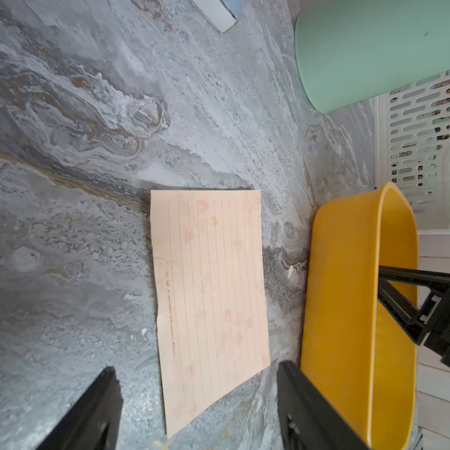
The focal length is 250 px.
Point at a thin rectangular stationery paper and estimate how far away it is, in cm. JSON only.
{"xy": [214, 352], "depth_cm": 17.2}
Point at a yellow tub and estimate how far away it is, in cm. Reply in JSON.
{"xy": [359, 352], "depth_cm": 20.5}
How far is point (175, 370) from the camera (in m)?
0.148
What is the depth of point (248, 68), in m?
0.207
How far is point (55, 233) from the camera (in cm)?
11.5
